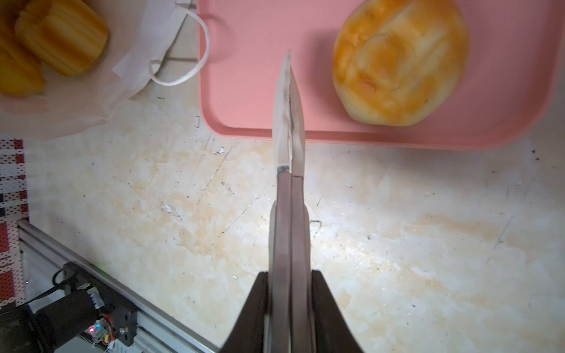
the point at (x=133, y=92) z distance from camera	0.265 meters.
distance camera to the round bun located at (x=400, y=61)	0.113 meters.
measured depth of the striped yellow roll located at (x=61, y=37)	0.234 meters.
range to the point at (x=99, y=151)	0.310 meters.
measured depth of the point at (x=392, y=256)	0.171 meters.
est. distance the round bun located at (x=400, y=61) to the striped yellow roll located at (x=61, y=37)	0.364 meters.
